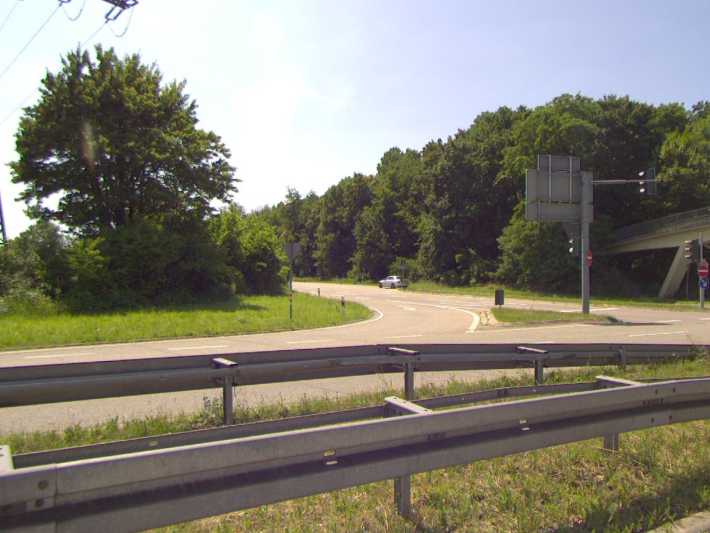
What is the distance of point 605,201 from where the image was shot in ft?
187

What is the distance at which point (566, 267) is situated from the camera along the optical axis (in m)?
52.8

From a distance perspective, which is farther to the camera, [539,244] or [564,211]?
[539,244]

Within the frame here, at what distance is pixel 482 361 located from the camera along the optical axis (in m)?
7.12

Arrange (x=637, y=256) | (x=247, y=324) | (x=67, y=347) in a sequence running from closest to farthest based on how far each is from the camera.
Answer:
1. (x=67, y=347)
2. (x=247, y=324)
3. (x=637, y=256)

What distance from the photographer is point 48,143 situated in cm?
2386

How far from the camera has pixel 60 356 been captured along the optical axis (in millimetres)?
11007

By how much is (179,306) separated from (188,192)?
19.7ft

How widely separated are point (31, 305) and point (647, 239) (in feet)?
157

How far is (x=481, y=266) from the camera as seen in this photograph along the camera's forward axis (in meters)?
62.6

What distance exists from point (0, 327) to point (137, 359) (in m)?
7.27

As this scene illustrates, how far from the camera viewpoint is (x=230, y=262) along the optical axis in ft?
91.9

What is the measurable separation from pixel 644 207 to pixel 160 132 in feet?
150

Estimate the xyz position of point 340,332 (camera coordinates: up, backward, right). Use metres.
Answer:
(-1.79, -16.11, -0.43)

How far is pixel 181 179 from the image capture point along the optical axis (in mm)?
26199

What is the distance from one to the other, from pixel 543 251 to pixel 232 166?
3537 centimetres

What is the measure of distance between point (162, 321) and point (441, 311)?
1394cm

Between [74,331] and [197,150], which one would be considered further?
[197,150]

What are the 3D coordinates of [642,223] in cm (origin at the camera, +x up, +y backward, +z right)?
(419, -5836, 2921)

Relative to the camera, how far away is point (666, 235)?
47.8 meters

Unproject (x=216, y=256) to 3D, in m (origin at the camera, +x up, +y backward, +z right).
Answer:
(0.49, -27.63, -6.81)

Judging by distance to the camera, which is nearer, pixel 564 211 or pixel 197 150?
pixel 564 211

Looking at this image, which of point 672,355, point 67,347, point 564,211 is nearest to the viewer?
point 672,355
